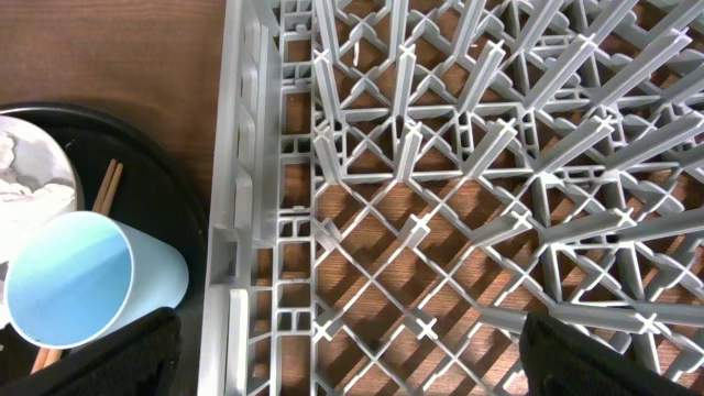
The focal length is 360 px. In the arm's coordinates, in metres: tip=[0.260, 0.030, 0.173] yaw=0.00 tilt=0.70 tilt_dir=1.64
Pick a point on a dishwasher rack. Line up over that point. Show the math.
Dishwasher rack: at (462, 165)
Spot straight below the gripper: (363, 306)
Gap right in the image ~ 0.076 m
Gap up in the image ~ 0.104 m
Image right, in the arm's axes = (cos(yaw), sin(yaw)) = (cos(0.00), sin(0.00)) = (1.000, 0.000)
Image up, in the arm's axes = (-sin(yaw), cos(yaw)) = (0.000, 1.000)
Move = gap right * image right + gap up * image up = 0.076 * (1.000, 0.000) + 0.104 * (0.000, 1.000) = (0.076, 0.104) m
New position = tip + move = (0.260, 0.030) + (0.076, 0.104) = (0.336, 0.134) m
Distance to move = sqrt(0.076**2 + 0.104**2) = 0.129 m
Lined up before moving (within 0.02 m)? 0.129 >= 0.02, so no
